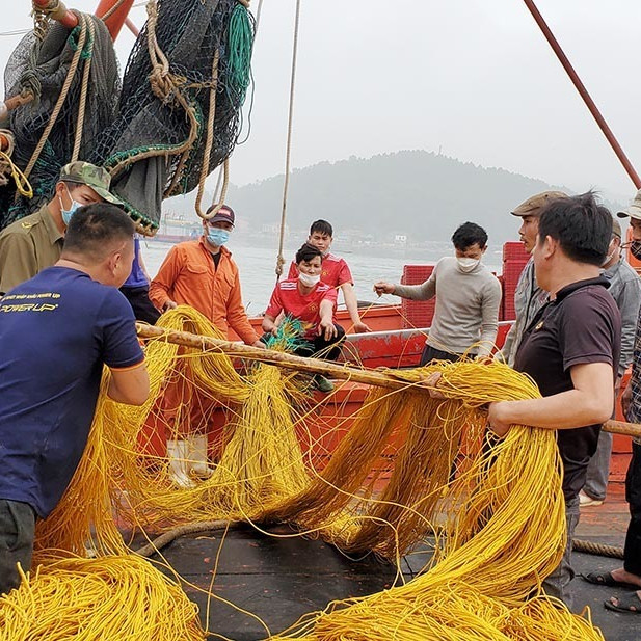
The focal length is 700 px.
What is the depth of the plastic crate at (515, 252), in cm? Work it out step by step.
Endpoints: (501, 254), (529, 254)
Physical size ≈ 31.5 cm
Size in pixels = 529 - 501 = 28 px
Depth = focal length * physical size / size in pixels = 700 * 31.5 / 28 = 787.5 cm
